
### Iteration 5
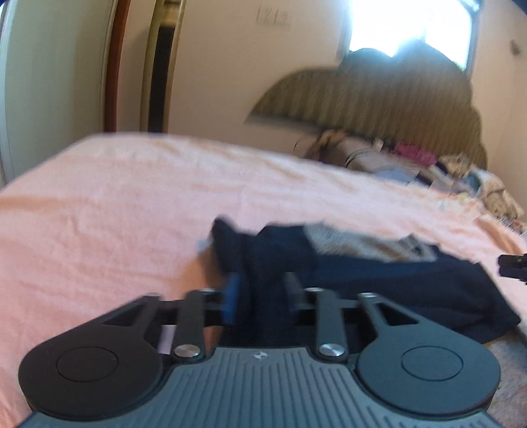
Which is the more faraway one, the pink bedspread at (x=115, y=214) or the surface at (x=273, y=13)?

The surface at (x=273, y=13).

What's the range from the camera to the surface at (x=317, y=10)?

Approx. 0.904 m.

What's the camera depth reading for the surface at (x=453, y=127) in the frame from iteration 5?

Approx. 1.239 m.


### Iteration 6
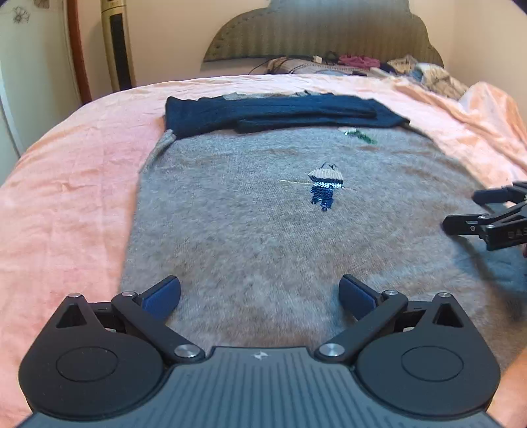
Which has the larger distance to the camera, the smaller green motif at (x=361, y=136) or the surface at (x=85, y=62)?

The surface at (x=85, y=62).

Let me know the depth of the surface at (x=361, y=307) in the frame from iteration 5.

Approx. 0.085 m.


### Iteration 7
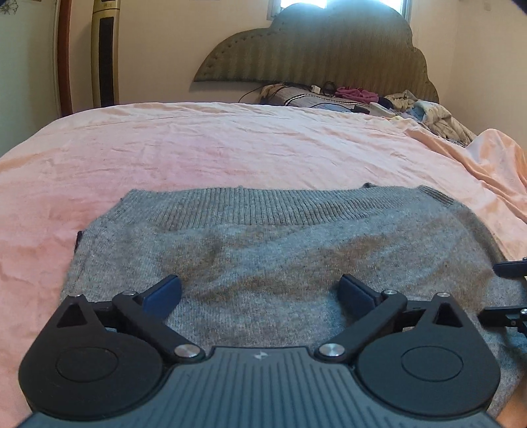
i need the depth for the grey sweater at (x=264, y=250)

Approx. 0.166 m.

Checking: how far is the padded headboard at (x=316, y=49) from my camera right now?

Approx. 1.182 m.

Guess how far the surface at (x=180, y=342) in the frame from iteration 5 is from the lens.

Approx. 0.063 m.


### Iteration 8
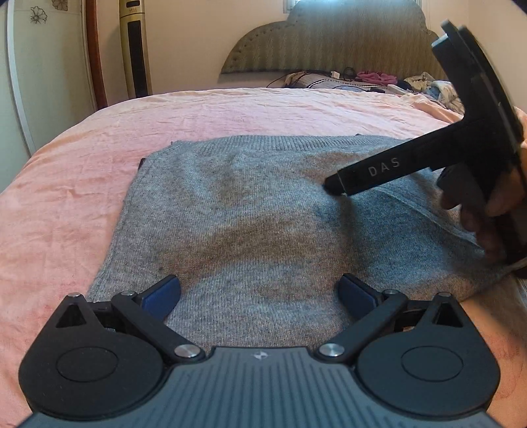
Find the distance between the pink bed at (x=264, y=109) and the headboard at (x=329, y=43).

Approx. 1.212 m.

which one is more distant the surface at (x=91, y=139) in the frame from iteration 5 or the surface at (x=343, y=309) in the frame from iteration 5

The surface at (x=91, y=139) in the frame from iteration 5.

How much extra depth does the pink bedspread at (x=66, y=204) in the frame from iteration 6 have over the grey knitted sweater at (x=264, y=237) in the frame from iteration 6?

Approx. 0.032 m.

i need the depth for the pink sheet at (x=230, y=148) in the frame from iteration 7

Approx. 0.342 m.

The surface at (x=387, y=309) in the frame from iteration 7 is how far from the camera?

Approx. 0.079 m.

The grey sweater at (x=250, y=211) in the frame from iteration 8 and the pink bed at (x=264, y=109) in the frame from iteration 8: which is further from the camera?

The pink bed.

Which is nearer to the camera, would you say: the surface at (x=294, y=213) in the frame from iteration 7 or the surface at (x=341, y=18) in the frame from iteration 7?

The surface at (x=294, y=213) in the frame from iteration 7.

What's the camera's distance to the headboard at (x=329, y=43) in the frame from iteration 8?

Approx. 1.196 m.

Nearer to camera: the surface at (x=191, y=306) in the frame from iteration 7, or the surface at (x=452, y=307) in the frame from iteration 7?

The surface at (x=452, y=307) in the frame from iteration 7.

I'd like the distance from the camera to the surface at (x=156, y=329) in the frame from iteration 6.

Approx. 0.070 m.

